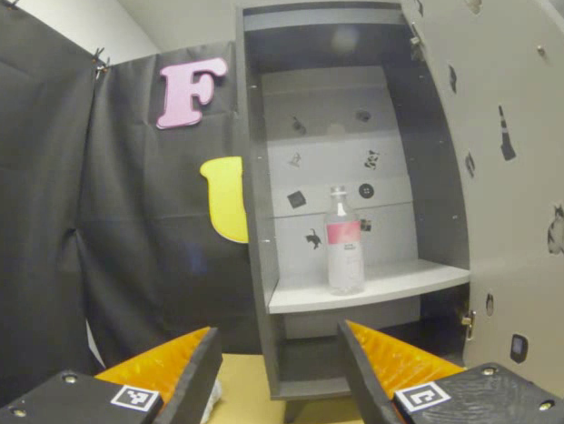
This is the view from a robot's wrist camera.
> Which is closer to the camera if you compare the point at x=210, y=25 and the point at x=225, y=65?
point at x=225, y=65
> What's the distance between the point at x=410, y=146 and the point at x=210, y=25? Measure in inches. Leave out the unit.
113.1
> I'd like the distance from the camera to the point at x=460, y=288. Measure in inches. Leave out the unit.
19.6
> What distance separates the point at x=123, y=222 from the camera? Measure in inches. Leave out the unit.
40.5
